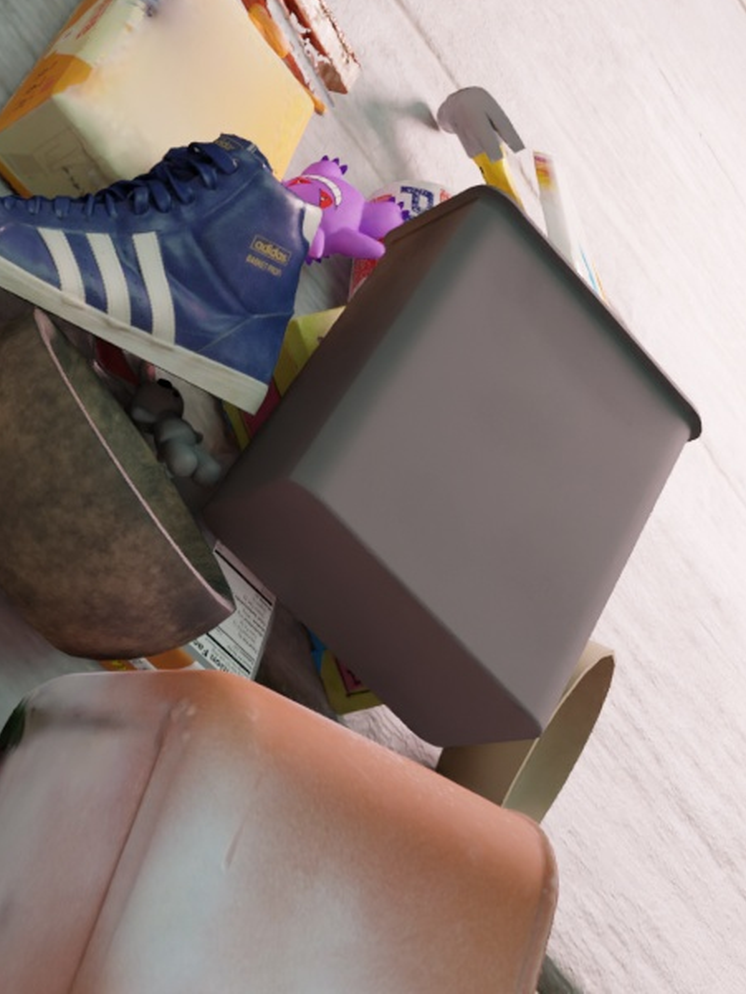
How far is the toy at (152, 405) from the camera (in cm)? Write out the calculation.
Edges: (105, 341), (208, 487)
Actual size ≈ 9.3 cm
Size in the image = √((208 − 105)² + (487 − 341)²) = 179 px
Focal length ≈ 1520 px
Depth = focal length × actual size ÷ size in the image = 1520 × 9.3 ÷ 179 = 79.0 cm
